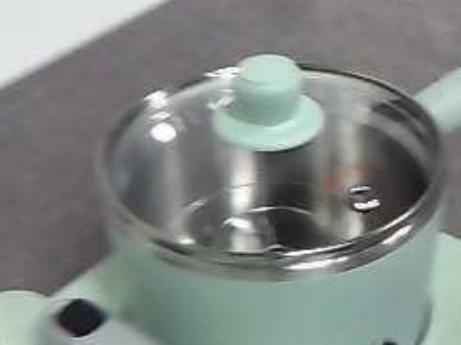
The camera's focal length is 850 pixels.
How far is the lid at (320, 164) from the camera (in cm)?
38.0
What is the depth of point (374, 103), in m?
0.41
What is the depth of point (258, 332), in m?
0.35
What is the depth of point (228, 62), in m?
0.77
